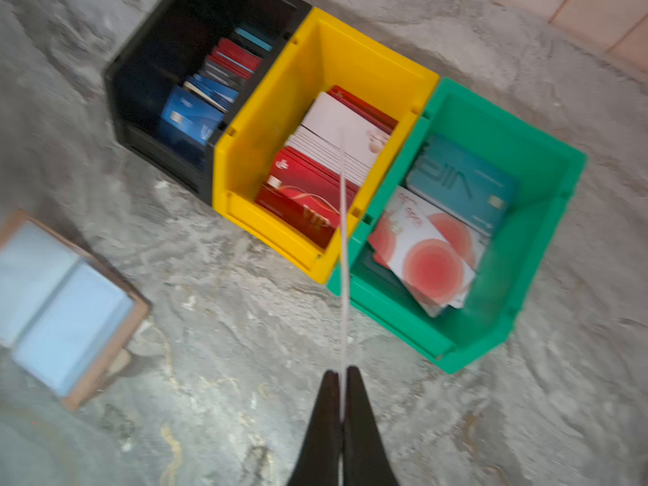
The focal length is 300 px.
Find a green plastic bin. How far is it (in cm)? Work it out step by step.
Position in the image: (455, 338)
Edges: (401, 337), (521, 120)
Size in the image = sqrt((521 - 401)^2 + (337 - 120)^2) = 248 px
Real size: about 18.1 cm
Distance = focal length * real size / size in the image = 300 * 18.1 / 248 = 21.9 cm
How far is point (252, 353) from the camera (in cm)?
27.2
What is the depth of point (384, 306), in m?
0.234
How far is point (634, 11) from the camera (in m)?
0.298
